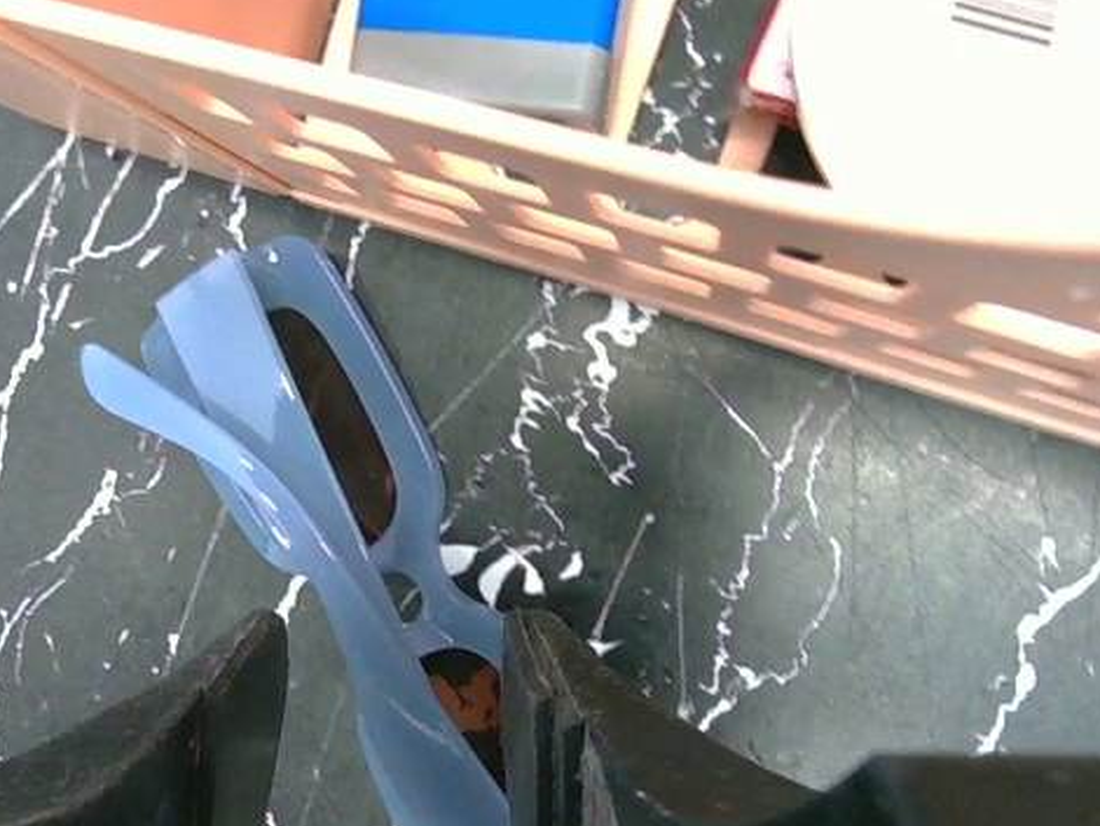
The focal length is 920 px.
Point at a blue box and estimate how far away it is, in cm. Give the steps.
Position in the image: (499, 3)
Edge pixels: (361, 0), (615, 36)
Size in pixels = sqrt((615 - 361)**2 + (36 - 0)**2) = 257 px
True size ~ 4.3 cm
Distance = focal length * true size / size in pixels = 920 * 4.3 / 257 = 15.4 cm
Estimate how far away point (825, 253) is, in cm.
9.3
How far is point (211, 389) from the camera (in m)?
0.169
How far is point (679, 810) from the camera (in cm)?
6.2
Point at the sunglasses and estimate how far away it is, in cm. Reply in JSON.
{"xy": [319, 448], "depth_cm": 16.5}
